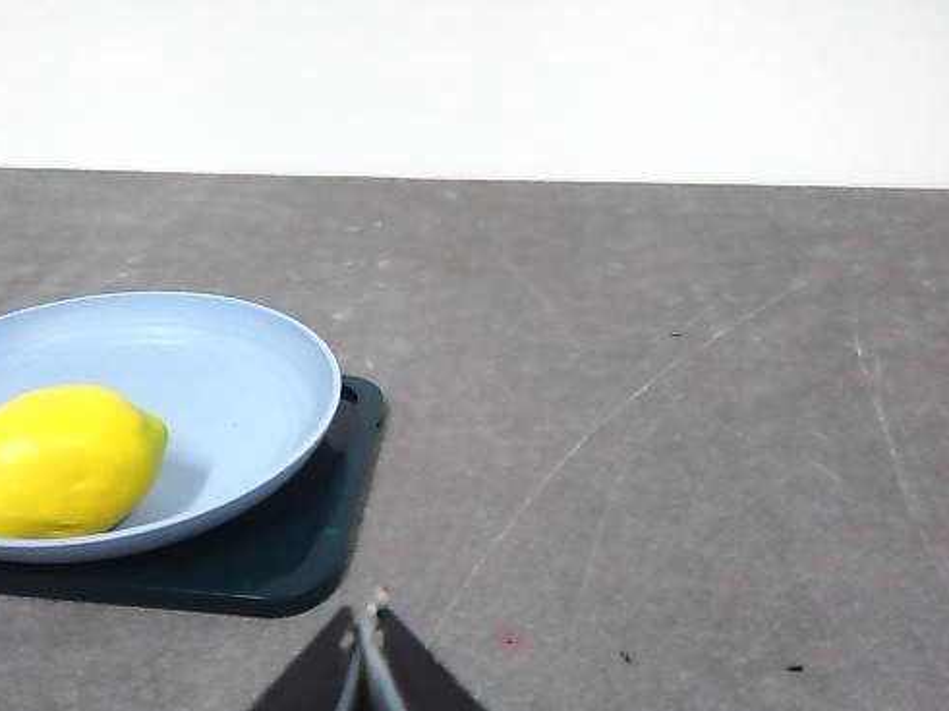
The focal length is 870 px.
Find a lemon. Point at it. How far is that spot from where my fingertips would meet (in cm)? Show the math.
Where the fingertips would meet: at (370, 670), depth: about 12.3 cm
Lemon: at (62, 458), depth: about 29.5 cm
Ahead = object depth - fingertip depth = 29.5 - 12.3 = 17.2 cm
Right of the fingertips: about -10.2 cm
Down from the fingertips: about -3.0 cm
Straight-line distance = sqrt(ahead^2 + right^2 + down^2) = sqrt(17.2^2 + (-10.2)^2 + (-3.0)^2) = 20.2 cm
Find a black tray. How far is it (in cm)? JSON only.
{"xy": [273, 561], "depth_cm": 31.7}
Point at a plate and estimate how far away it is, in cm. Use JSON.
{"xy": [242, 385], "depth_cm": 40.6}
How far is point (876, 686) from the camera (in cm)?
27.2
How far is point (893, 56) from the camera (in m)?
0.635
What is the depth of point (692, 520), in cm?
34.1
